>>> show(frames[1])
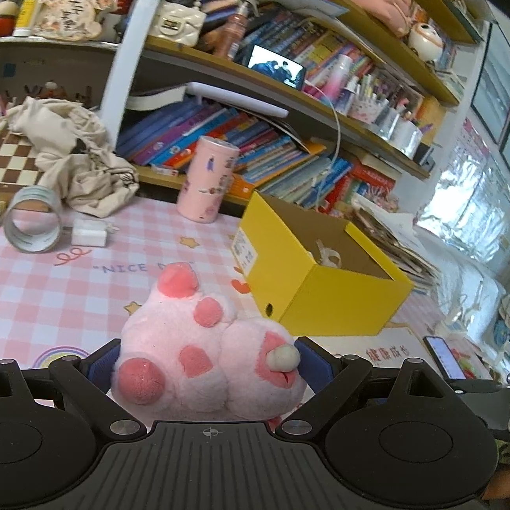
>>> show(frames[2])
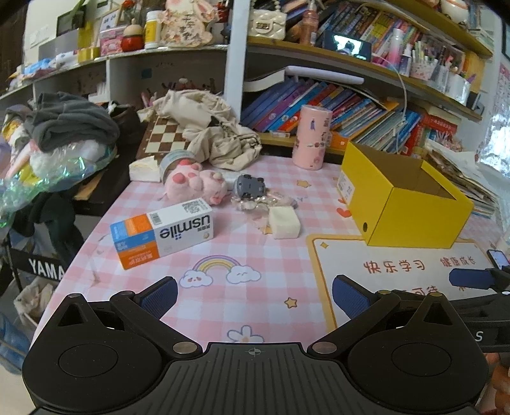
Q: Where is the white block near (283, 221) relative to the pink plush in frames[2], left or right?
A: right
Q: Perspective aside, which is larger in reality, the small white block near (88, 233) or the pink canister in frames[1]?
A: the pink canister
